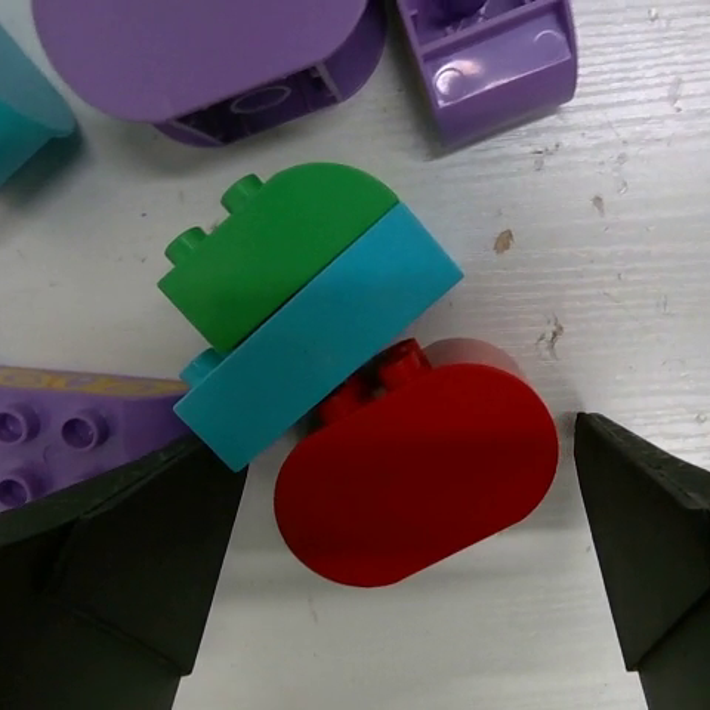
To get to the green lego at x=269, y=244 in this view, which way must the red lego at x=414, y=481 slide, left or right? Left.
Say the blue lego at x=323, y=357 slides left. Does it end up farther from the gripper? Answer yes or no. Yes.
Compared to the green lego at x=269, y=244, is the red lego at x=414, y=481 down or up on screen? Down.
is the green lego at x=269, y=244 down or up from the blue lego at x=323, y=357 in the frame Up.
